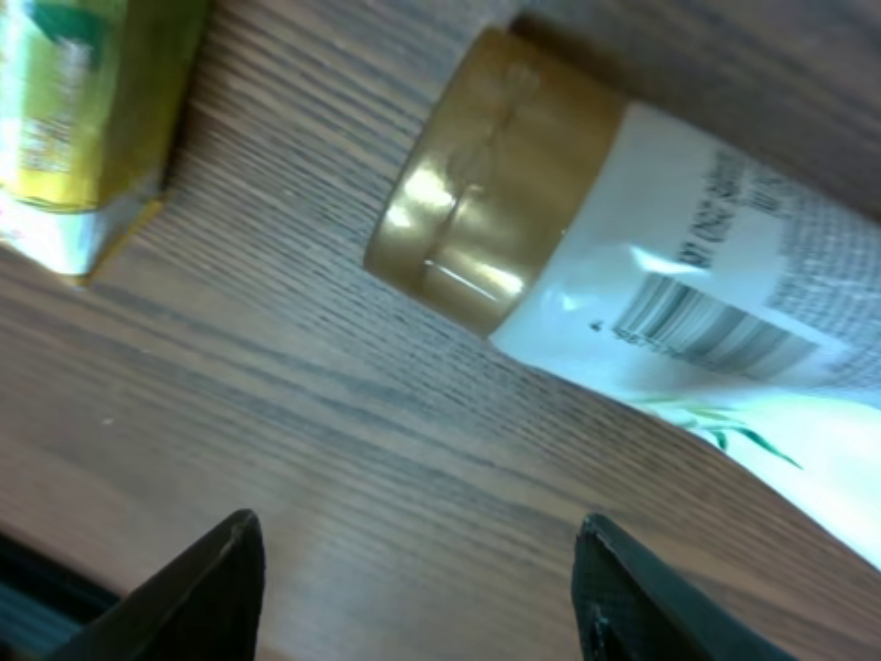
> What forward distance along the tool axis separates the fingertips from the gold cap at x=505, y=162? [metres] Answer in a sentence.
Depth-wise, along the approach, the gold cap at x=505, y=162 lies in front of the fingers by 0.022 m.
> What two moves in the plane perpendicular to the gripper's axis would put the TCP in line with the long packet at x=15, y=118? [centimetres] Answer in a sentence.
Aligning the claw with the long packet at x=15, y=118 in gripper coordinates takes 6.9 cm to the left and 6.2 cm up.
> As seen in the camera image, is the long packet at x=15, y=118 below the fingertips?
No.
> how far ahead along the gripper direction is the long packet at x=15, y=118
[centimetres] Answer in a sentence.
Counting only the direction the gripper points, the long packet at x=15, y=118 is ahead of the jaw tips by 3.5 cm.
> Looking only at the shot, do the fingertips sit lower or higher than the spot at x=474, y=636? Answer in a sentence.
In the shot, the fingertips appear higher than the spot at x=474, y=636.
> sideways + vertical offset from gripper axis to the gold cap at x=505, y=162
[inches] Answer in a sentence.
The sideways and vertical offset from the gripper's axis to the gold cap at x=505, y=162 is 0.5 in to the right and 2.2 in up.
